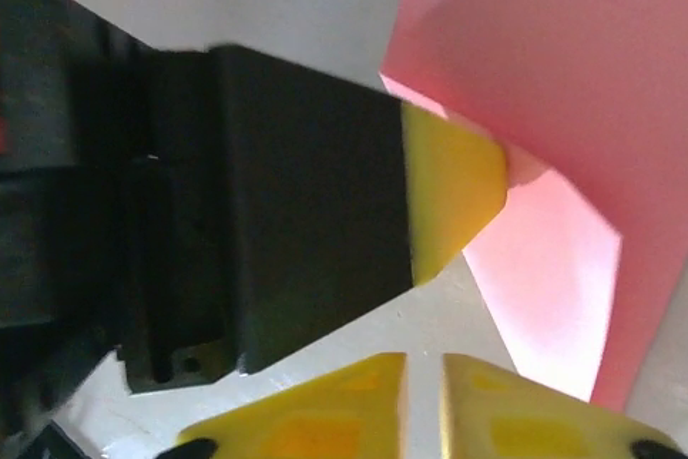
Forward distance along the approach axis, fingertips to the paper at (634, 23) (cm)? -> approx. 6.8 cm
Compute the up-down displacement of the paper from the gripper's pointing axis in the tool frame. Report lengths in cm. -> 4.6 cm up
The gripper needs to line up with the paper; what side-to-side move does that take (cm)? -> 5.0 cm to the right
